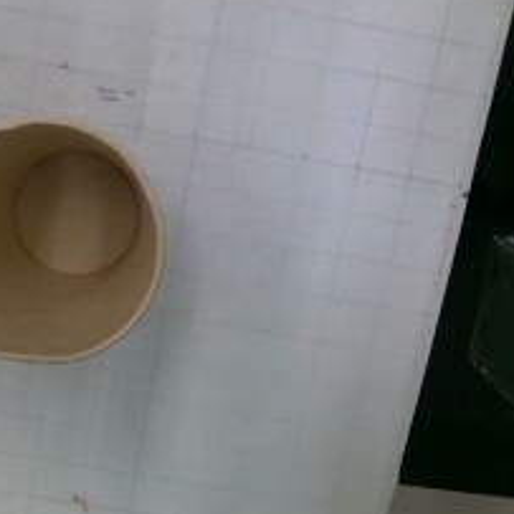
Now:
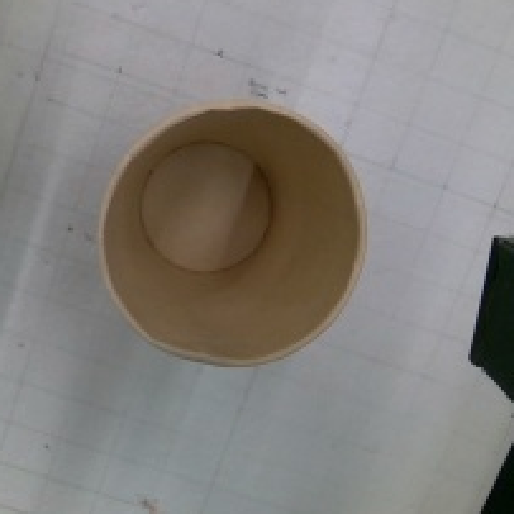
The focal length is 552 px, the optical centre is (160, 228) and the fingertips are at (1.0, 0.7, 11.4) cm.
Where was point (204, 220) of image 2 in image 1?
[77, 225]
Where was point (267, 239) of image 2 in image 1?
[139, 232]
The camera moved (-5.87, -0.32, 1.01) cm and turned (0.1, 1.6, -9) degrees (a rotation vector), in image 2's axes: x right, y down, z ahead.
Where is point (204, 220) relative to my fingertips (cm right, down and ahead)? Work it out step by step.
In image 1: (77, 225)
Lens distortion: small
Corrected for the turn = (77, 225) rotated by (-0.1, -1.6, 9) degrees = (63, 212)
Parallax in x = 63 - 204 = -141 px
Pixels from centre = 63 - 160 = -97 px
Depth = (focal length * move right - pixels from centre * move ahead) / parallax = (552 * (-5.87) - (-97) * 1.01) / (-141) = (-3240.24 - (-97.97)) / (-141) = -3142.27 / (-141) = 22.3 cm
Right of the camera = (x - centre x) * depth / focal length = (204 - 160) * 22.3 / 552 = 1.8 cm
Down from the camera = (y - centre y) * depth / focal length = (220 - 228) * 22.3 / 552 = -0.3 cm
Offset = (right, down, depth) - fingertips = (1.8, -0.3, 22.3) - (1.0, 0.7, 11.4) = (0.8, -1.0, 10.9) cm
Between the fingers? no
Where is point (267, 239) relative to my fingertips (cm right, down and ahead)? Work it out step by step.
In image 1: (139, 232)
Lens distortion: small
Corrected for the turn = (139, 232) rotated by (-0.1, -1.6, 9) degrees = (123, 228)
Parallax in x = 123 - 267 = -144 px
Pixels from centre = 123 - 160 = -37 px
Depth = (focal length * move right - pixels from centre * move ahead) / parallax = (552 * (-5.87) - (-37) * 1.01) / (-144) = (-3240.24 - (-37.37)) / (-144) = -3202.87 / (-144) = 22.2 cm
Right of the camera = (x - centre x) * depth / focal length = (267 - 160) * 22.2 / 552 = 4.3 cm
Down from the camera = (y - centre y) * depth / focal length = (239 - 228) * 22.2 / 552 = 0.4 cm
Offset = (right, down, depth) - fingertips = (4.3, 0.4, 22.2) - (1.0, 0.7, 11.4) = (3.3, -0.3, 10.8) cm
Between the fingers? no
